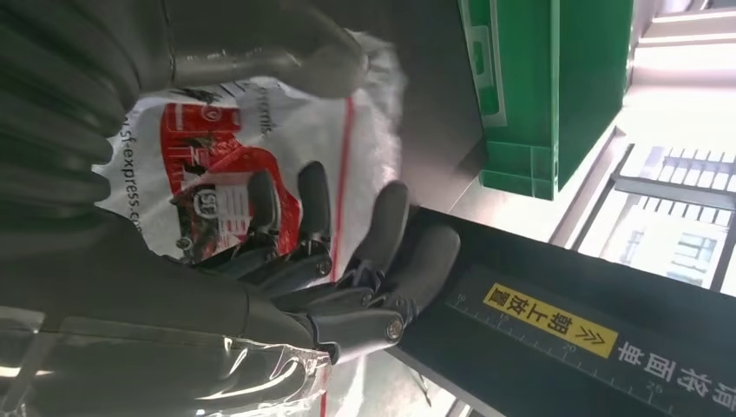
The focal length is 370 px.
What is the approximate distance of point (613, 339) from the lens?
0.24 metres

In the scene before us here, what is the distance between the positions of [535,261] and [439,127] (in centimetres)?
18.0

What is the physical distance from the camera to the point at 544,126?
414 millimetres

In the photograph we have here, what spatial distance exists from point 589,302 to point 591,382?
5.7 cm

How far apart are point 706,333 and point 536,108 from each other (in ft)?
0.86

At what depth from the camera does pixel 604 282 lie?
0.27 m

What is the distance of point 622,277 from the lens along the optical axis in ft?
0.88

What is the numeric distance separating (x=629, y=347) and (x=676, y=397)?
0.105 feet

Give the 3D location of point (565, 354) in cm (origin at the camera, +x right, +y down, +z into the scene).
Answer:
(13.0, 9.3, 24.3)

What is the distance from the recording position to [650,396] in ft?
0.69

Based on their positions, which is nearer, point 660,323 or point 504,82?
point 660,323

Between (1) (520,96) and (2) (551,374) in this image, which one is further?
(1) (520,96)

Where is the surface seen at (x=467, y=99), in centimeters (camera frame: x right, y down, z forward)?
(11.7, -13.2, 43.3)

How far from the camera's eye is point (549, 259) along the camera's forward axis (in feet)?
0.98

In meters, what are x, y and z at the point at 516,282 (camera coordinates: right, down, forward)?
(0.118, 0.054, 0.292)

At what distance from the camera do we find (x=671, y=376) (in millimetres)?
214

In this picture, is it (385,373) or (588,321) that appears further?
(385,373)

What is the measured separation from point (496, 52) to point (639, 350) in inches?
12.30

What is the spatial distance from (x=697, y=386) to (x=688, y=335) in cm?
3.1

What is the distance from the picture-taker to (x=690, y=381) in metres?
0.21

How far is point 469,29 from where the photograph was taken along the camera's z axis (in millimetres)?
399
